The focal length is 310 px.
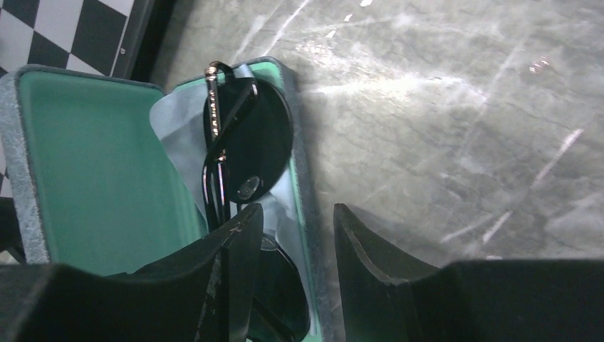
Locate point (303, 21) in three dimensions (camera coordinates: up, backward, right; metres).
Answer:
(0.073, -0.151, -0.002)

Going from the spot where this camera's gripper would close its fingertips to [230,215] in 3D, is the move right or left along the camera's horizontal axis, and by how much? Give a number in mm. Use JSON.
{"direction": "left", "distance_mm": 32}

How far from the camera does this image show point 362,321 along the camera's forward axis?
69mm

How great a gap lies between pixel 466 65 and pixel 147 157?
154 millimetres

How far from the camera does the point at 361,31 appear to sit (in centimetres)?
14.2

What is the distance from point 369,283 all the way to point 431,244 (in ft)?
0.296

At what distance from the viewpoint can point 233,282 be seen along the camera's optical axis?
3.57 inches

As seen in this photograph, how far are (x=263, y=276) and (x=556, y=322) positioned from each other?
0.146 m

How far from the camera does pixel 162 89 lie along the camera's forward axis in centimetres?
18.6

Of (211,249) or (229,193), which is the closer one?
(211,249)

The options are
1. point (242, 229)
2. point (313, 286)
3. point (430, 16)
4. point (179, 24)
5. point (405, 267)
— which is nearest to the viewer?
point (405, 267)

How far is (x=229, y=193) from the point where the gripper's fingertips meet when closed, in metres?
0.034

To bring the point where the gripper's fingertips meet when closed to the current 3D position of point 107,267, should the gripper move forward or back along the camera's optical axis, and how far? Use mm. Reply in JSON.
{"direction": "back", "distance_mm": 20}

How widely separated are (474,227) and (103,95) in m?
0.175

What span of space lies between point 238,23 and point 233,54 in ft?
0.054

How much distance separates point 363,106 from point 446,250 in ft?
0.247

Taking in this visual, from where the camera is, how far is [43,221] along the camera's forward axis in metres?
0.110

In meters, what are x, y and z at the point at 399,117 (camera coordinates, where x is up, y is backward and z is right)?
(0.023, -0.139, 0.042)

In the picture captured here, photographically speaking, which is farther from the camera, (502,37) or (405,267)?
(502,37)

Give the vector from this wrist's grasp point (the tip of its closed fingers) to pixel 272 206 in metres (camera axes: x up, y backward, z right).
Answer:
(0.001, -0.004, -0.012)

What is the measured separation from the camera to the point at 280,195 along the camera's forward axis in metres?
0.150

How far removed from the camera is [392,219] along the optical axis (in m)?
0.145

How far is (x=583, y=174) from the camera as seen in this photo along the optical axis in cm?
11.7

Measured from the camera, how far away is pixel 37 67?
0.115 m

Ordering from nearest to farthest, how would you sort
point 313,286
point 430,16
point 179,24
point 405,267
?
1. point 405,267
2. point 430,16
3. point 313,286
4. point 179,24

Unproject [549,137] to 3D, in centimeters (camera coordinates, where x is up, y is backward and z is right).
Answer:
(1.3, -12.0, 9.5)

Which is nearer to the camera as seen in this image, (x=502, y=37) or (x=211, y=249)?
(x=211, y=249)
